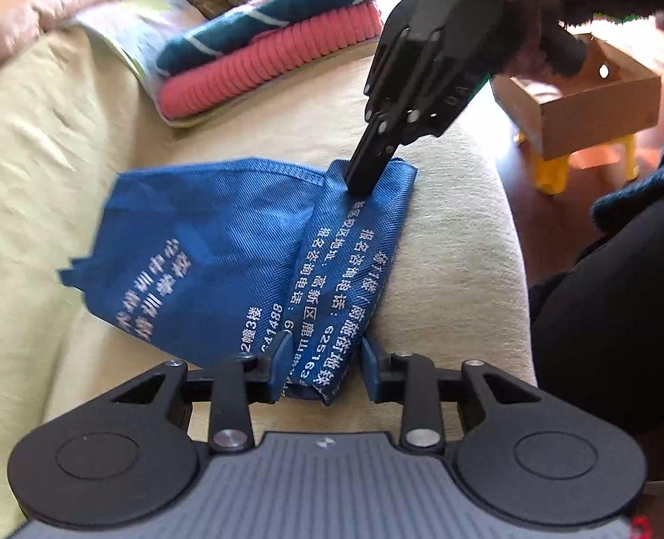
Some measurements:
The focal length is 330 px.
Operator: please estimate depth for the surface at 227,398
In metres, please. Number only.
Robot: 0.075
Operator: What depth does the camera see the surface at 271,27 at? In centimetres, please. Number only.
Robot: 44.8
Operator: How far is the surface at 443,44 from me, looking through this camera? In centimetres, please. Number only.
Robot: 11.5
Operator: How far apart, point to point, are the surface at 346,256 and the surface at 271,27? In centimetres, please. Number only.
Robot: 52.2
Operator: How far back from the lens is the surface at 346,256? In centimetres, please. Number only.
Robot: 16.1
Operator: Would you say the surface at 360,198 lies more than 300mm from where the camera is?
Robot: No
